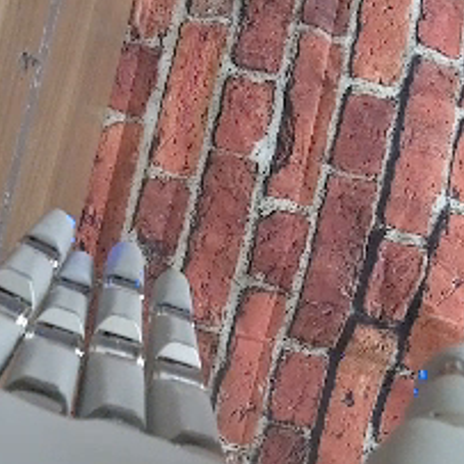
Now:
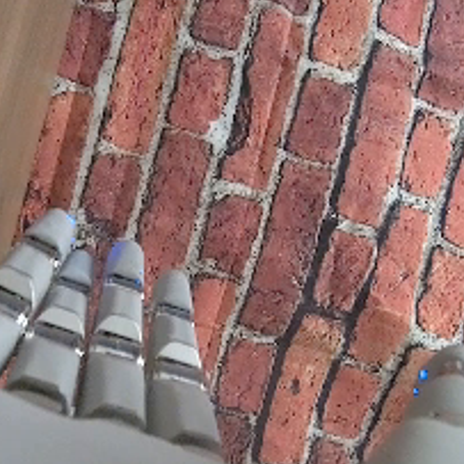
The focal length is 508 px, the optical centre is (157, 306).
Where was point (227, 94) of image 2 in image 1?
[271, 115]
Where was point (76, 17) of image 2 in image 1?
[124, 53]
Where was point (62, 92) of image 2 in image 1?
[113, 123]
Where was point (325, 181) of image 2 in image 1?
[371, 193]
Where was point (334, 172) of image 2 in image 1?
[380, 183]
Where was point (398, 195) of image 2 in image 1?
[447, 203]
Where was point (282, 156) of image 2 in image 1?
[326, 171]
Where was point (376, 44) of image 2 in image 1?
[415, 58]
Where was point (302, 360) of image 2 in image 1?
[356, 371]
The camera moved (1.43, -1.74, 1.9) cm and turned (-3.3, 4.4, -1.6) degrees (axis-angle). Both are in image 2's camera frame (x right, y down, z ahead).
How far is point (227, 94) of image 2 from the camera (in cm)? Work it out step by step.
In image 1: (271, 115)
Lens distortion: small, but non-square pixels can throw off triangulation
Estimated depth ≈ 56.9 cm
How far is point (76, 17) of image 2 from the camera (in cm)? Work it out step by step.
In image 1: (124, 53)
Lens distortion: small, but non-square pixels can throw off triangulation
Estimated depth ≈ 57.4 cm
